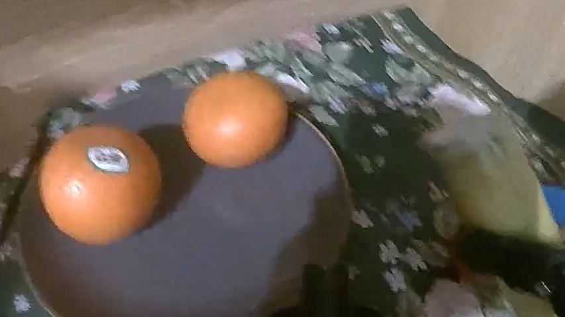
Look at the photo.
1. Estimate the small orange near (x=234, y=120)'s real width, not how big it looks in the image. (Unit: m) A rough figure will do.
For the small orange near (x=234, y=120), the width is 0.06 m.
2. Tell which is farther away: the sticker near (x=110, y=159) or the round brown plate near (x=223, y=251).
Between the sticker near (x=110, y=159) and the round brown plate near (x=223, y=251), the object deeper in the scene is the round brown plate.
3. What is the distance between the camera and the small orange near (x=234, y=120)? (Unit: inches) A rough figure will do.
The camera is separated from the small orange near (x=234, y=120) by 9 in.
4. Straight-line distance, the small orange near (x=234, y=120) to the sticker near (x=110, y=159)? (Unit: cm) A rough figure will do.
The straight-line distance between the small orange near (x=234, y=120) and the sticker near (x=110, y=159) is 7 cm.
